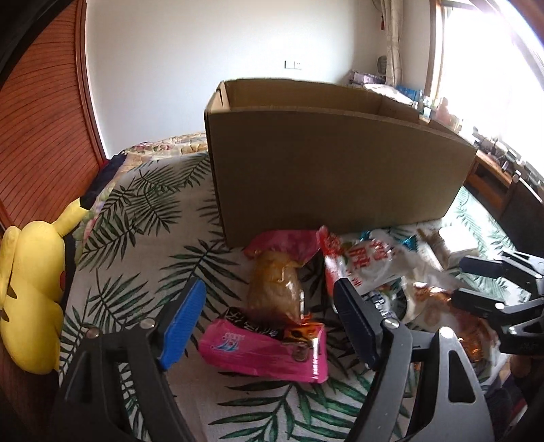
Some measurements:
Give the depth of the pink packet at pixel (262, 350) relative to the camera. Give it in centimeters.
approximately 10.4 centimeters
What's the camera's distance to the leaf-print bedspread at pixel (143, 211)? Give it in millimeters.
approximately 226 millimeters
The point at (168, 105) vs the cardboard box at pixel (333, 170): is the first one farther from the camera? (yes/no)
yes
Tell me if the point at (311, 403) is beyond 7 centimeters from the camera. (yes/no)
yes
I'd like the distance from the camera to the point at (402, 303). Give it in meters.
approximately 0.145 meters
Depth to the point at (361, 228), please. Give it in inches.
approximately 8.0 inches
